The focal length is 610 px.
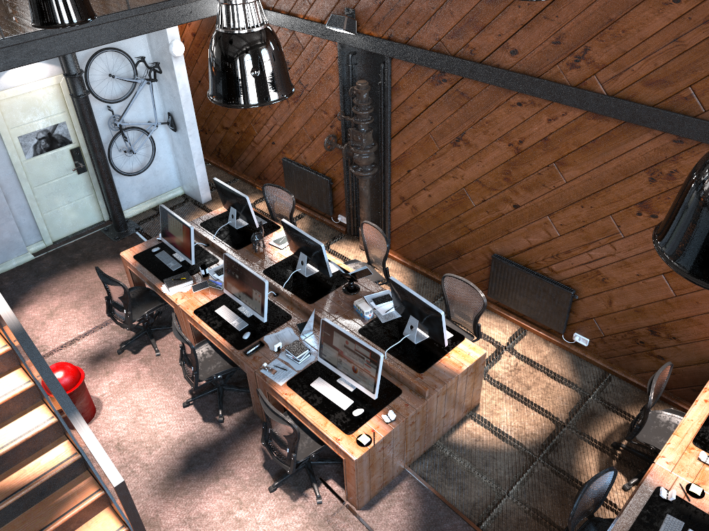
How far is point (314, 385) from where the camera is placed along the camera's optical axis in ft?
18.2

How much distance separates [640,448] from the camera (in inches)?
229

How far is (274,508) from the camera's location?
17.8 feet

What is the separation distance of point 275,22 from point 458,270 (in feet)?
12.9

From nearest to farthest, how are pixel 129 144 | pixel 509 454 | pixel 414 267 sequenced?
pixel 509 454 < pixel 414 267 < pixel 129 144

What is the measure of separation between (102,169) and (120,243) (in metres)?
1.09

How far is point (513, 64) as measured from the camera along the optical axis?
580 centimetres

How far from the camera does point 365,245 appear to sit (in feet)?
24.1

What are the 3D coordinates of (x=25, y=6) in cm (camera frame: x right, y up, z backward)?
(-327, 257, -609)

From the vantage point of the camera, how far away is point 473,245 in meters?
7.24

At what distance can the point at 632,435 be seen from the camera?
17.4 feet

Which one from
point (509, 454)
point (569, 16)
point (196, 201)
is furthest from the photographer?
point (196, 201)

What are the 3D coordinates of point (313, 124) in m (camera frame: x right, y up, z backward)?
(-0.55, 1.92, -8.33)

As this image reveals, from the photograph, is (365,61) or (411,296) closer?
(411,296)

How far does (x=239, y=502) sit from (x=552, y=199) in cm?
416

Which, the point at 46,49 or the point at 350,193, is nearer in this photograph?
the point at 46,49

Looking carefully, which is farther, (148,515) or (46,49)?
(46,49)

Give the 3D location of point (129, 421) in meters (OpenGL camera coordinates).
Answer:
(-2.29, -1.59, -6.24)

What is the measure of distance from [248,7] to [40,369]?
9.62 feet

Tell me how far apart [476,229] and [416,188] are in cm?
92

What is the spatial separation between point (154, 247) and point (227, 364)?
6.73ft

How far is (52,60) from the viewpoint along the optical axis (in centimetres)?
791

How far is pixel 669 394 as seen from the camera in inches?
244
